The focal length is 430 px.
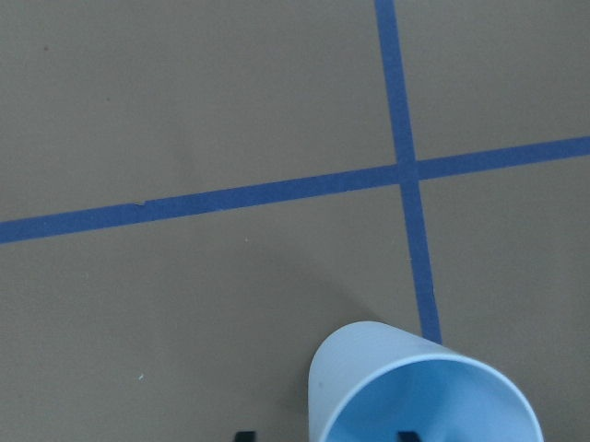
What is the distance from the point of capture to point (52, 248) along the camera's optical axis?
0.672 feet

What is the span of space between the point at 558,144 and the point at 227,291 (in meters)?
0.191

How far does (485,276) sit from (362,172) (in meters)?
0.086

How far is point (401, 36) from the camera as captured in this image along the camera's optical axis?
21.8cm

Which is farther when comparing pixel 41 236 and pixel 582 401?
pixel 582 401

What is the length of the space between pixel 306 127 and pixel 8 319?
0.563ft

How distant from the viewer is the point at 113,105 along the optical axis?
0.675ft

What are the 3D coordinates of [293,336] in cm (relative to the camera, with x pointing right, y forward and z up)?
(-0.1, 21.7, -5.8)

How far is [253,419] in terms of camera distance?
216 mm

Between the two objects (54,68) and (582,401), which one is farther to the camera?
(582,401)

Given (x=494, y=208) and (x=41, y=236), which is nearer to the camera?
(x=41, y=236)

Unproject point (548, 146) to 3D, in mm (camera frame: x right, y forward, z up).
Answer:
(135, 227, 40)

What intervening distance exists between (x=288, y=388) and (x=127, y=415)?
0.080 meters

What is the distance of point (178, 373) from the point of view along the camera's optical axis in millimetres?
212

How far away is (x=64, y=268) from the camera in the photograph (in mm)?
206

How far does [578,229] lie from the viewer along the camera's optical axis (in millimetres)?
230

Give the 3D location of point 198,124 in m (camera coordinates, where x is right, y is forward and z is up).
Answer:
(-0.047, 0.210, 0.048)

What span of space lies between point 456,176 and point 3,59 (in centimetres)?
22.9

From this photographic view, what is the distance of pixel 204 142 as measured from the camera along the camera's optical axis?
0.690 feet

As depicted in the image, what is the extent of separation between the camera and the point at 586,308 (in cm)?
23.2

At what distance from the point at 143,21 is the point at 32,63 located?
0.182 ft
